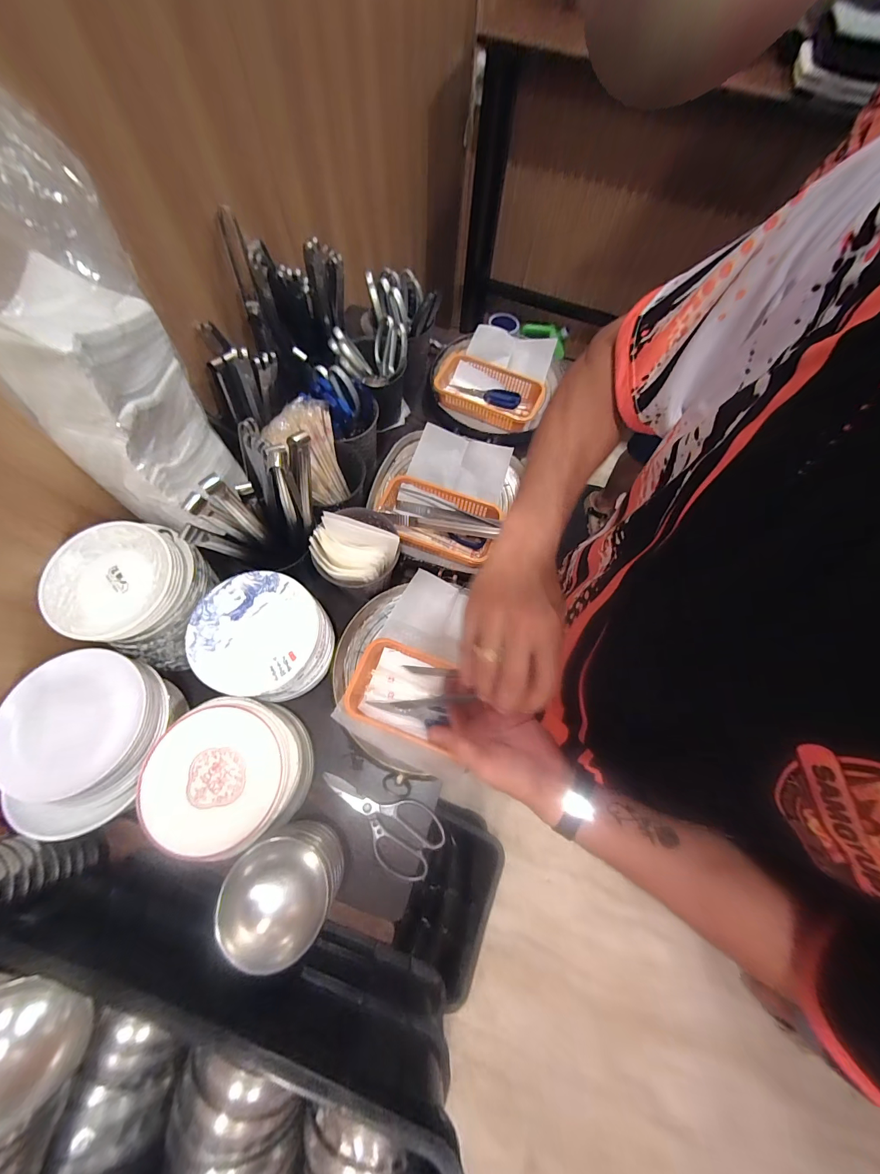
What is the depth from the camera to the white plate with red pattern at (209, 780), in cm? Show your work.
Opposite edges: (217, 698), (217, 861)
Actual size across the view ≈ 21.5 cm
Size in pixels = 861 - 698 = 163 px
Focal length ≈ 380 px
Distance from the camera = focal length · actual size / size in pixels = 380 · 21.5 / 163 = 50.1 cm
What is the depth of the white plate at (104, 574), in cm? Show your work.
Opposite edges: (39, 582), (170, 582)
Actual size across the view ≈ 17.7 cm
Size in pixels = 170 - 39 = 131 px
Distance from the camera = focal length · actual size / size in pixels = 380 · 17.7 / 131 = 51.3 cm
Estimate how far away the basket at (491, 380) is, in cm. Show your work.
Opposite edges: (434, 375), (539, 418)
Actual size across the view ≈ 25.5 cm
Size in pixels = √((539 - 434)² + (418 - 375)²) = 113 px
Distance from the camera = focal length · actual size / size in pixels = 380 · 25.5 / 113 = 85.8 cm
